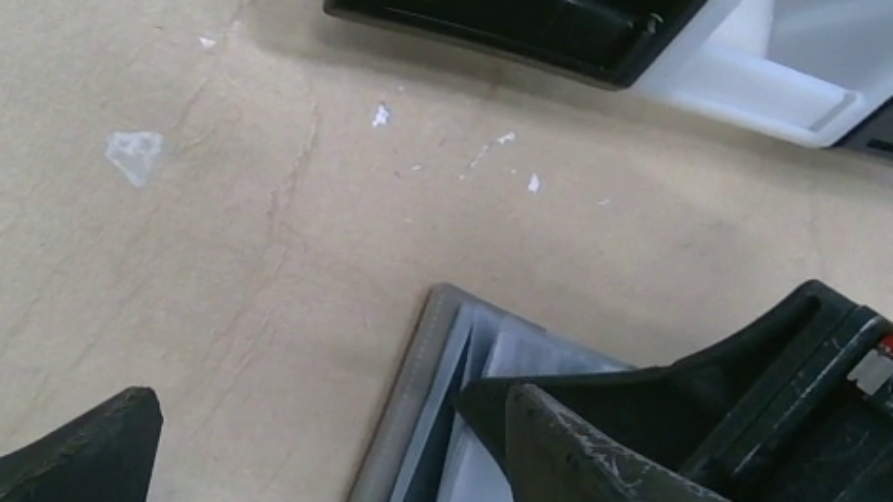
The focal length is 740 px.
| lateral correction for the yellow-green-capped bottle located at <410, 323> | not in the image |
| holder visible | yes |
